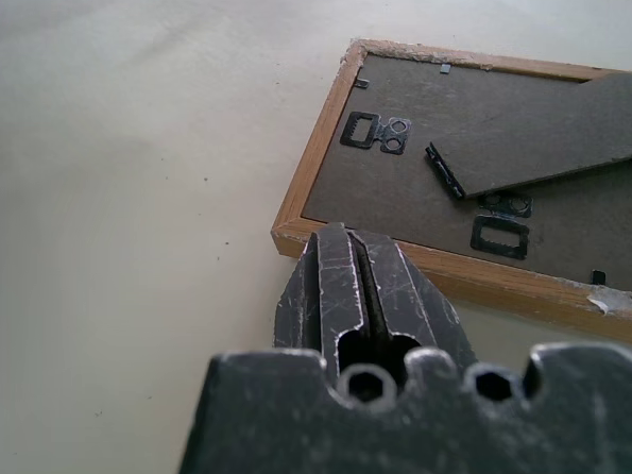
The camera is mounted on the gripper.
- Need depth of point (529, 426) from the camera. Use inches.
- Approximately 2 inches.
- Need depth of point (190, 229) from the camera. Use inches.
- Approximately 7 inches.
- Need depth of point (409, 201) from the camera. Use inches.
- Approximately 6 inches.
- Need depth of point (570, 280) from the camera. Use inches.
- Approximately 5 inches.
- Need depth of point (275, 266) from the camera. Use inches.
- Approximately 6 inches.
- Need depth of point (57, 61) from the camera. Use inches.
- Approximately 10 inches.
